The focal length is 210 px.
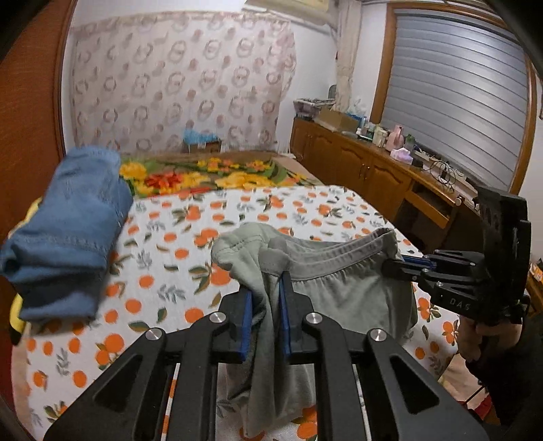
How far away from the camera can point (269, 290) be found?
4.43 inches

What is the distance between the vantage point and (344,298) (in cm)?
16.0

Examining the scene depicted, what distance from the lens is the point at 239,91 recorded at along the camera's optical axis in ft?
5.613

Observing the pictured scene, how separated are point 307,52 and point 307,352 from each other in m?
2.524

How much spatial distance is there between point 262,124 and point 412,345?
2198mm

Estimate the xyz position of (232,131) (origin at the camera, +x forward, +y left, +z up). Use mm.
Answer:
(1939, 329, 975)

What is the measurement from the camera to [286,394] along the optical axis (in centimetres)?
9.8

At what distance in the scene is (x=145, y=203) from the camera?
351mm

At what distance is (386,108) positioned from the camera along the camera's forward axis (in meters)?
1.509

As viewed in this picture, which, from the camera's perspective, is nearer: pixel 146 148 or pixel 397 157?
pixel 397 157

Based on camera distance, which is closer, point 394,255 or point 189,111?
point 394,255

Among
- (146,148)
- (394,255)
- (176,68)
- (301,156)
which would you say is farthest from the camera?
(301,156)

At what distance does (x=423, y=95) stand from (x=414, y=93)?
0.095 meters

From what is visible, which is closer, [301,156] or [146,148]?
[146,148]

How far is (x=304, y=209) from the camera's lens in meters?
0.412

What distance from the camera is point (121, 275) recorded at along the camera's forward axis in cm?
22.1

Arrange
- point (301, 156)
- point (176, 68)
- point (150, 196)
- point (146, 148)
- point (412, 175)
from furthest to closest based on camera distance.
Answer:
point (301, 156) > point (146, 148) > point (176, 68) > point (412, 175) > point (150, 196)

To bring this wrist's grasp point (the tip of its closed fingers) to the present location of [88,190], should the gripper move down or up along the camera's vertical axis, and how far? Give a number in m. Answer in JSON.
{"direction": "up", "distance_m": 0.084}

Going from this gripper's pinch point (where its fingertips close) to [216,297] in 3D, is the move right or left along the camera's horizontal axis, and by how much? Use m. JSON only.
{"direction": "left", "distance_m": 0.057}

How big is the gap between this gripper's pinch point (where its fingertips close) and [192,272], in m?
0.153

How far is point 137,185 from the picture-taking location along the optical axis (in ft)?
2.928

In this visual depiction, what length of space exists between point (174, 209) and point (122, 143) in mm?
1858

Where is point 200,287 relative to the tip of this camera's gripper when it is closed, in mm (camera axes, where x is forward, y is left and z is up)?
(105, 78, -35)

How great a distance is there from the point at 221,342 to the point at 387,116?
2.167 m

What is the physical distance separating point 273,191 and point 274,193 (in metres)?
0.013

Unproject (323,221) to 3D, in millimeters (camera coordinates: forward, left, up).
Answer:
(389, -109, 14)

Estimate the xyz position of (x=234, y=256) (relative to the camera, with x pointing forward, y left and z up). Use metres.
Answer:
(0.110, 0.017, -0.015)
